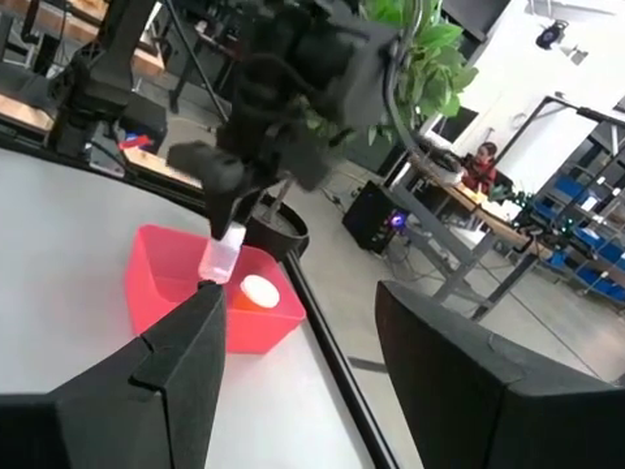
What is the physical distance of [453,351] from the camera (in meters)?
0.073

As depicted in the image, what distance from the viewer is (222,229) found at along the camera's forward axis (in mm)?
389

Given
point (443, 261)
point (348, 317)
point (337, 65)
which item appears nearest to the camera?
point (337, 65)

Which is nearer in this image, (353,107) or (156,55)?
(353,107)

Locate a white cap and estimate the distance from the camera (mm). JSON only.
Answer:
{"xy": [258, 293], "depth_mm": 459}

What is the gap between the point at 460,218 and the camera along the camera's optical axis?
365.4 centimetres

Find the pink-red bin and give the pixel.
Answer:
[155, 289]

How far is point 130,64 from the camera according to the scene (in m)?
0.533

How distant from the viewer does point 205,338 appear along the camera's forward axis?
0.263ft

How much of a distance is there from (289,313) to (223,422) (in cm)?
13.9

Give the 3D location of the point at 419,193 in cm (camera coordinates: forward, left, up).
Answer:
(387.5, -94.5, 36.9)

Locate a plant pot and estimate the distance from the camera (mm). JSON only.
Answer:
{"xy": [283, 235], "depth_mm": 546}

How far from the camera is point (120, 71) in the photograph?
526 millimetres

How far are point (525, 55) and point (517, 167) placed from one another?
1.594 meters

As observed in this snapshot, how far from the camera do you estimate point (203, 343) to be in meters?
0.079

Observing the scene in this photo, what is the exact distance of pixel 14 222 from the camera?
1.391ft

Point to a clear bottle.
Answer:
(219,258)

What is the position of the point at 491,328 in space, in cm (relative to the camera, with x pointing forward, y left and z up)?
(346.4, -139.6, -74.2)

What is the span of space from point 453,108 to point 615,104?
5216mm

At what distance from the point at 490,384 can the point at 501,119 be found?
5.443 metres

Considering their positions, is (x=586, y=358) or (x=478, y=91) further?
(x=478, y=91)
